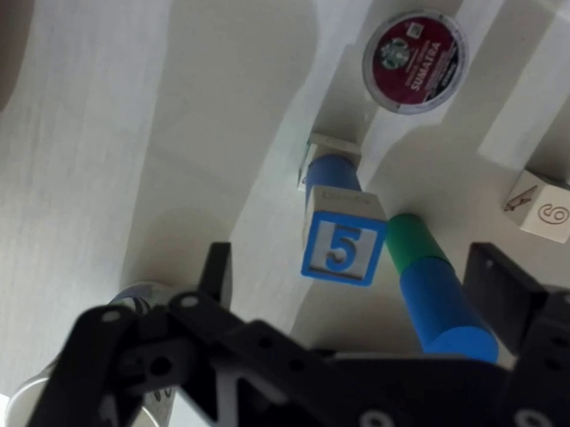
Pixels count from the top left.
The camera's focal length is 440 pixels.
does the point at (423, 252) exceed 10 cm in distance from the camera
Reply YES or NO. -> YES
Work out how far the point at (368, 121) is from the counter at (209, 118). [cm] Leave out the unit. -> 9.9
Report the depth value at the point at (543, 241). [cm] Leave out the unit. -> 29.5
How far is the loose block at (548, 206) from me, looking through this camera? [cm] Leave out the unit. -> 25.5
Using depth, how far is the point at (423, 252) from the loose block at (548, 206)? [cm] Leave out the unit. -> 7.8
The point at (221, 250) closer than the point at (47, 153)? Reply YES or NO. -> YES
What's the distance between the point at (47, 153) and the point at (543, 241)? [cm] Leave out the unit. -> 33.4
